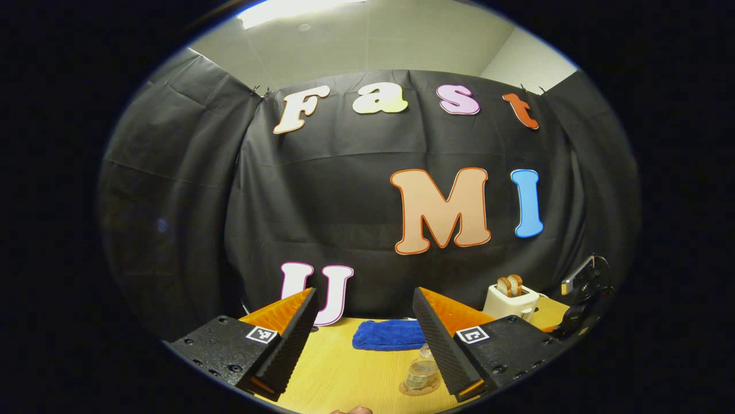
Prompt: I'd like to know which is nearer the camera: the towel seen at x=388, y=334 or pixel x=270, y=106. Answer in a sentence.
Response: Of the towel seen at x=388, y=334 and pixel x=270, y=106, the camera is closer to the towel seen at x=388, y=334.

